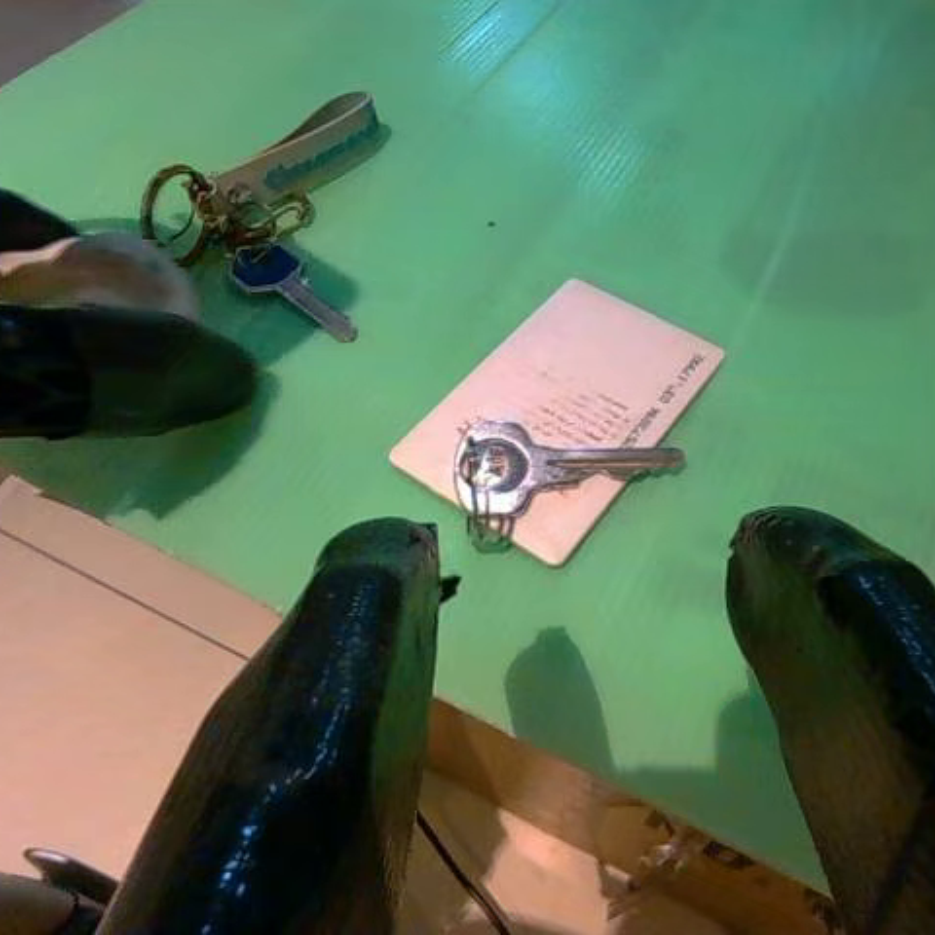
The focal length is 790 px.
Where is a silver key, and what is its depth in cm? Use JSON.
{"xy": [503, 468], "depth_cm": 17.6}
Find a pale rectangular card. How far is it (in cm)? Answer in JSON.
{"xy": [595, 374], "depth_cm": 19.5}
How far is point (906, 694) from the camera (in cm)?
6.4
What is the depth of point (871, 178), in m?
0.243
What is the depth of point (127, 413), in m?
0.168
